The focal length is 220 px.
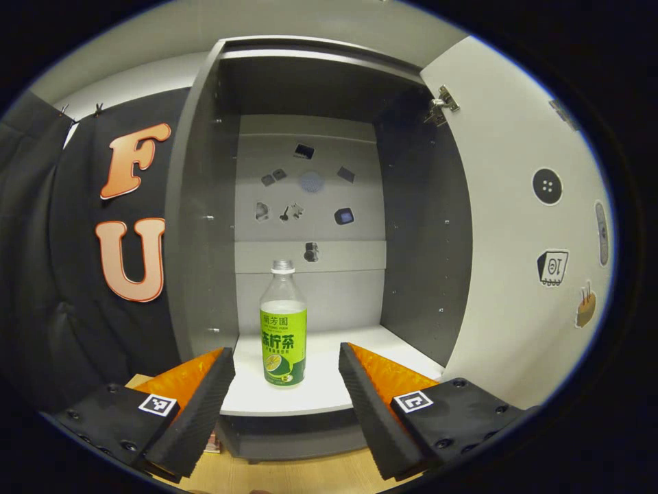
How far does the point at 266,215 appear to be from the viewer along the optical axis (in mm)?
465

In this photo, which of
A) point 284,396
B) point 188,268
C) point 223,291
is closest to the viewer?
point 188,268

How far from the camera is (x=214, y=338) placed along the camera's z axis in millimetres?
235

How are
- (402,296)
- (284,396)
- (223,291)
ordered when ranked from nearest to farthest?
(284,396) → (223,291) → (402,296)

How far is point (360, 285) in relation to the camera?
0.509m

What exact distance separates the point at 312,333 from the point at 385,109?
650 mm

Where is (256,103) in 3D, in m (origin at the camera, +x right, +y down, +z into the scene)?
(-0.151, -0.394, 0.396)

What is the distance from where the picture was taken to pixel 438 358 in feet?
1.026

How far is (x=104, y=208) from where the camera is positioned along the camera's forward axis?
43.2cm

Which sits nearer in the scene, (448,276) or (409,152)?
(448,276)

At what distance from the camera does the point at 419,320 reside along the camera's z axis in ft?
1.278

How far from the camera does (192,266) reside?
18.9cm

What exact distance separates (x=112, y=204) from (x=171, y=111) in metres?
0.477

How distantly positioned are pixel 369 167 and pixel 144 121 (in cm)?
86.9

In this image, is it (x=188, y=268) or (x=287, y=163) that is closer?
(x=188, y=268)

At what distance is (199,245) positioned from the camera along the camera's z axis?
0.689 feet

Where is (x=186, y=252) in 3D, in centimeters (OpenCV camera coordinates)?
(-13.1, 0.5, 17.1)

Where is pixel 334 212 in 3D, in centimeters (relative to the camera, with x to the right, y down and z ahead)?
(1.4, -9.1, 50.4)

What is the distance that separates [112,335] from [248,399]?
0.703 m

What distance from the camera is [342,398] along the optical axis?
0.237m

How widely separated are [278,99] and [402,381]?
57.9 cm

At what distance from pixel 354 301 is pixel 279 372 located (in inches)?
11.37

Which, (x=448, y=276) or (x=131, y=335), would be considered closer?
(x=448, y=276)
